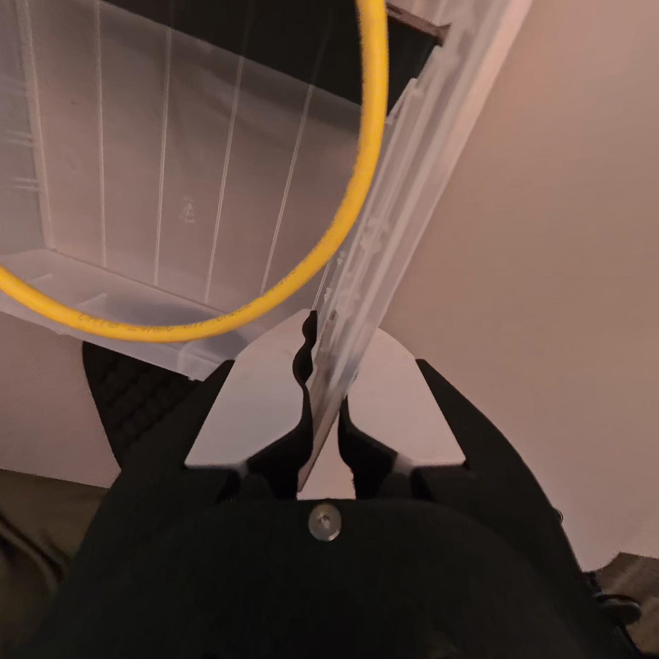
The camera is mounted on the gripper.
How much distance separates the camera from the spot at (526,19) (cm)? 11.6 cm
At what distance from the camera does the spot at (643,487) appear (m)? 0.210 m
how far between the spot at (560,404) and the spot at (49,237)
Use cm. 35.3 cm
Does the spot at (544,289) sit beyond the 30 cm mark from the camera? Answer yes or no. no
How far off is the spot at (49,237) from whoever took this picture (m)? 0.176 m
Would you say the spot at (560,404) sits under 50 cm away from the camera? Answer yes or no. yes
